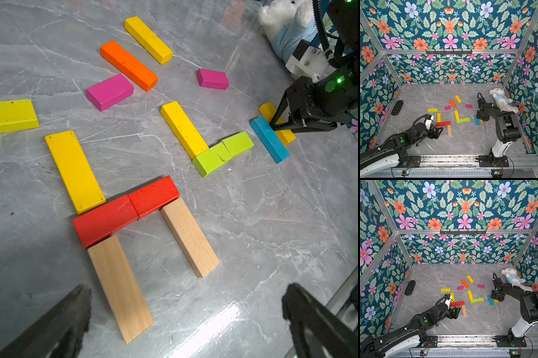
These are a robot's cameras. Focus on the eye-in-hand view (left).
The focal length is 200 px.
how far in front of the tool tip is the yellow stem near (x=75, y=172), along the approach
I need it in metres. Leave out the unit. 0.137
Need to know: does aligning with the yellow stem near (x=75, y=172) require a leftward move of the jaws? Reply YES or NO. YES.
